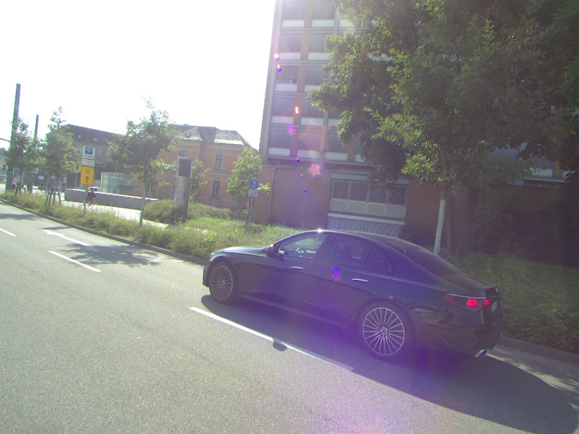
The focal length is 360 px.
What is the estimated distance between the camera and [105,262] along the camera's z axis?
879cm

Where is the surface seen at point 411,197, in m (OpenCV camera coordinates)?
(8.83, -1.38, 25.38)

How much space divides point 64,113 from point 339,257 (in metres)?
23.6

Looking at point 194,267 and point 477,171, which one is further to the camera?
point 194,267

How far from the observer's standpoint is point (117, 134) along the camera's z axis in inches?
545

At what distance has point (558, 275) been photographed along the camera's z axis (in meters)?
13.6

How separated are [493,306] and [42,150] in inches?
1004

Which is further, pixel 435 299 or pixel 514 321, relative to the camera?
pixel 514 321

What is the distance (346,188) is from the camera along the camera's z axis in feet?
89.7

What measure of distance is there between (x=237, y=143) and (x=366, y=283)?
179 feet

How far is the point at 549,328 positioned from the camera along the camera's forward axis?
5254 mm

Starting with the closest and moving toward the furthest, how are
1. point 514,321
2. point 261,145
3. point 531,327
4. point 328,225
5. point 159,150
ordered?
point 514,321, point 531,327, point 159,150, point 328,225, point 261,145

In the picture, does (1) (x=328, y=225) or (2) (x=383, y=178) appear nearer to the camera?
(2) (x=383, y=178)

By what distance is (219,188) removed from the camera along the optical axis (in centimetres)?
5726

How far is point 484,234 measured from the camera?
21.4 metres

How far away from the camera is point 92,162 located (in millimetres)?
18800

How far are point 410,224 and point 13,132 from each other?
31973 mm

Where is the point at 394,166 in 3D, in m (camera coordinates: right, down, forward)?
(4.26, -1.94, 14.18)

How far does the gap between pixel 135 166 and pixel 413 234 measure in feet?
57.1

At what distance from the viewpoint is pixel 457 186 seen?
24.2 feet

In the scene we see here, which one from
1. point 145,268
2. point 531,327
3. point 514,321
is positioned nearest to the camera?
point 514,321

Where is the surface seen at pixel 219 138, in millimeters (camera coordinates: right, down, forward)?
(-11302, -12159, 58974)

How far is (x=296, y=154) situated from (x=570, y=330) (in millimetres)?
37397
